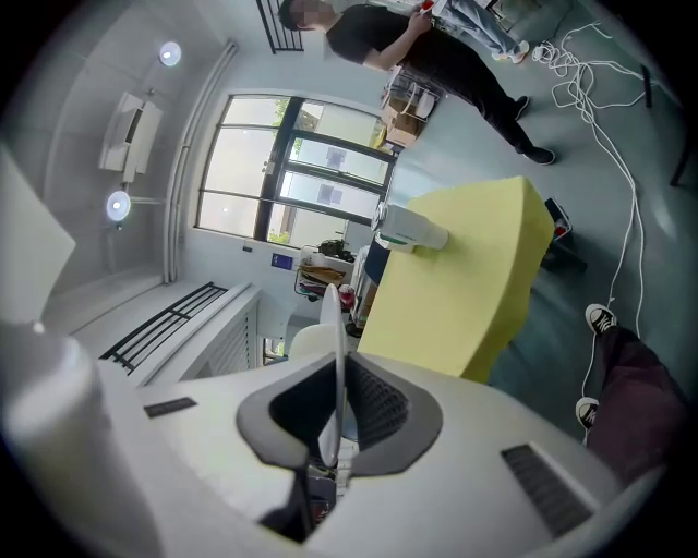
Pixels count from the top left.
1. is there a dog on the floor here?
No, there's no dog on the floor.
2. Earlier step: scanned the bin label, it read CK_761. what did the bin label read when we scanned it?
The bin label read CK_761.
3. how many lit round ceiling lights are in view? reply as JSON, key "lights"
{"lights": 2}
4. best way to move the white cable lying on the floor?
Coil it loosely, don't yank it
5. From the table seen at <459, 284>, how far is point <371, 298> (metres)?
2.08
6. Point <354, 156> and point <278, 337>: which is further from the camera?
point <278, 337>
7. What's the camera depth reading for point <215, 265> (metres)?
3.19
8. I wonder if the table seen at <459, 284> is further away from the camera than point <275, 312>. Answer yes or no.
no
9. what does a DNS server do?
Translates domain names into IP addresses
